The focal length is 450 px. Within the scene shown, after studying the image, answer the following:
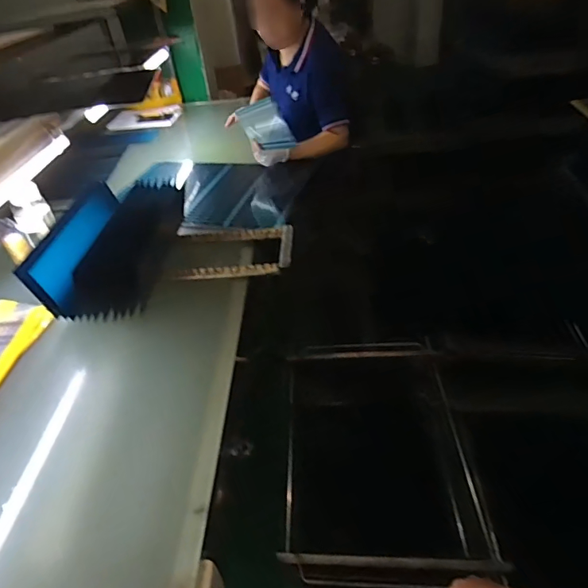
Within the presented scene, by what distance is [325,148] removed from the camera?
155.1 cm

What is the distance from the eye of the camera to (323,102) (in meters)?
1.49

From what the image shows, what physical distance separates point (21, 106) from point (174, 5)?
770mm

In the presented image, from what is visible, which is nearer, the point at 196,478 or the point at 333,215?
the point at 196,478

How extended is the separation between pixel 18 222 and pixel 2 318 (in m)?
0.24

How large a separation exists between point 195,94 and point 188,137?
0.695ft

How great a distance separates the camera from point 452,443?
1.13 meters

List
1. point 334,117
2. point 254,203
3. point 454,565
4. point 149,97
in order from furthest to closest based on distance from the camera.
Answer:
point 149,97 > point 254,203 > point 334,117 > point 454,565

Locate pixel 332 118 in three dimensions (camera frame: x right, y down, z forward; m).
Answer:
(0.127, -0.585, 1.485)

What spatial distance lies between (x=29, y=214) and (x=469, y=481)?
1.23 metres

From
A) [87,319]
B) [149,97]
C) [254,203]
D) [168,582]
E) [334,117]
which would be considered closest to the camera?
[168,582]

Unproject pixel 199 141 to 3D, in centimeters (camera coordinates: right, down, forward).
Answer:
(-50.2, -80.5, 231.5)

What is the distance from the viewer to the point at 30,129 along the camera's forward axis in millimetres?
1081

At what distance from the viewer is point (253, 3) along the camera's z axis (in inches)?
53.15

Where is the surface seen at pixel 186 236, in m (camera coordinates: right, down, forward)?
(-0.289, -0.156, 1.183)

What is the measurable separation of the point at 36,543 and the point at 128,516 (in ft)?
0.52

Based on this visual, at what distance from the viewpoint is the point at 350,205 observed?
1800mm

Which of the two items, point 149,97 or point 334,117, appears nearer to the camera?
point 334,117

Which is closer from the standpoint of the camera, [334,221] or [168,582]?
[168,582]

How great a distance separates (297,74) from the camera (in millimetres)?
1444

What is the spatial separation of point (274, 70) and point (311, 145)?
0.975 ft

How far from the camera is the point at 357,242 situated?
1.80 m

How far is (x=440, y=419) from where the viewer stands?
3.799 ft
